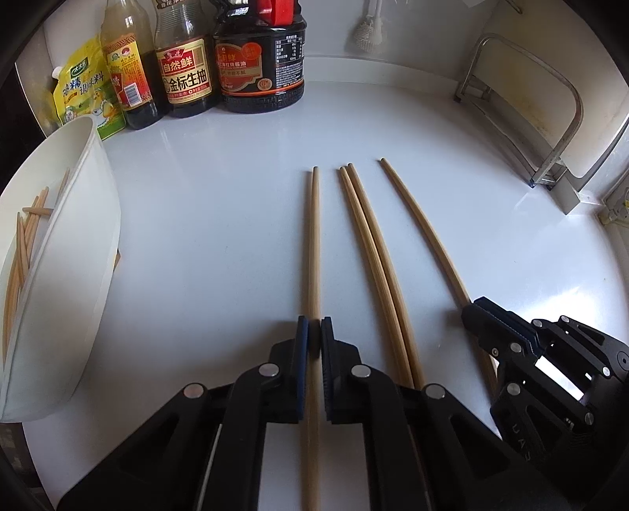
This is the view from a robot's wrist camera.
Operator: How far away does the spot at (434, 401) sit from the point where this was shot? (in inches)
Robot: 2.4 inches
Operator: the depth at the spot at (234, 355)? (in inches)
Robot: 4.7 inches
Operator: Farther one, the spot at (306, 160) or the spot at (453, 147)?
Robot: the spot at (453, 147)
